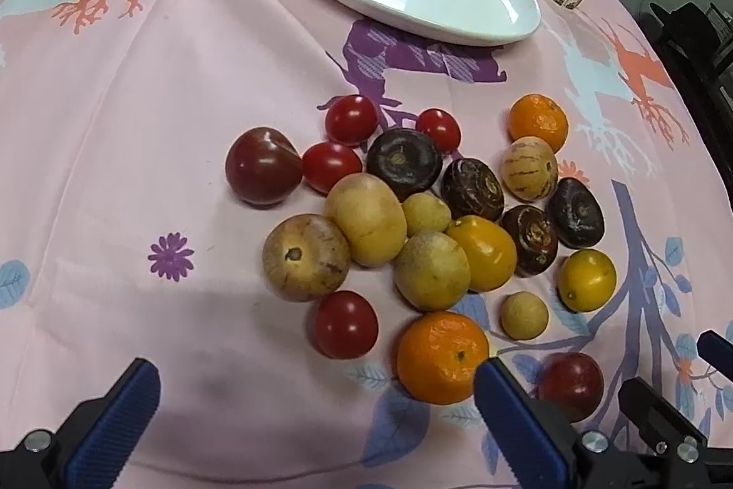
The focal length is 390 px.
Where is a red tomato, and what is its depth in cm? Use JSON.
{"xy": [352, 117], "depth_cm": 21.2}
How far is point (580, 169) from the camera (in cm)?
25.1
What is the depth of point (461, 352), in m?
0.159
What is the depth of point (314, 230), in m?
0.174
